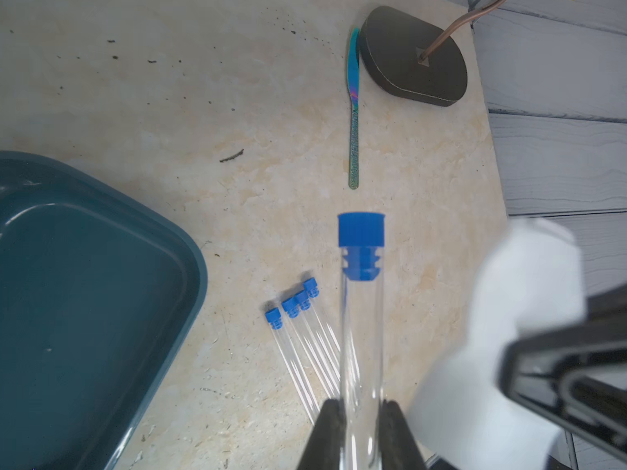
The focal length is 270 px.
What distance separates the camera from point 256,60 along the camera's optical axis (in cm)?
35.3

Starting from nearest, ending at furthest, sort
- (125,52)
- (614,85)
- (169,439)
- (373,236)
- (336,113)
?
1. (373,236)
2. (169,439)
3. (125,52)
4. (336,113)
5. (614,85)

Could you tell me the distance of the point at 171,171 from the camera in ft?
0.986

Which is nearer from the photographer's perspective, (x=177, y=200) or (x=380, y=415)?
(x=380, y=415)

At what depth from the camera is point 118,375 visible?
0.258m

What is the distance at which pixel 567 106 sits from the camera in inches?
18.30

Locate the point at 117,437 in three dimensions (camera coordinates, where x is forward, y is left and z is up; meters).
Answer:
(0.210, 0.138, -0.136)

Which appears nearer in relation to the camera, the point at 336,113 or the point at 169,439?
the point at 169,439

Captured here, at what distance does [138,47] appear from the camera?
0.306 metres

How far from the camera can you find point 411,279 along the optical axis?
1.322 feet

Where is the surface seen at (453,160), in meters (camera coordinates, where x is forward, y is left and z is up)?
(0.479, -0.258, 0.127)

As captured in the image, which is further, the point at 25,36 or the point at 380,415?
the point at 25,36

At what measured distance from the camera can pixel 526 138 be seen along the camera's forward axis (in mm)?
520

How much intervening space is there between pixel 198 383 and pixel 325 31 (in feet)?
1.435

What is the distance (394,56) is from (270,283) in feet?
1.194

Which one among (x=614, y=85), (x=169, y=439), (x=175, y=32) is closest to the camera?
(x=169, y=439)

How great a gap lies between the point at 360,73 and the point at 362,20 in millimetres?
83

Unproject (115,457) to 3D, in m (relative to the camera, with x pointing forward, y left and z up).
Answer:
(0.197, 0.132, -0.141)

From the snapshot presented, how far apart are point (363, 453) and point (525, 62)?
27.28 inches

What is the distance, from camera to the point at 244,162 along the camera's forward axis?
0.330 meters

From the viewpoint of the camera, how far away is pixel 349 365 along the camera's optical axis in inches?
3.01

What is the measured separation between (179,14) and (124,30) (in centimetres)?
5.6

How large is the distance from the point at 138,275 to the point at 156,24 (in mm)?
236
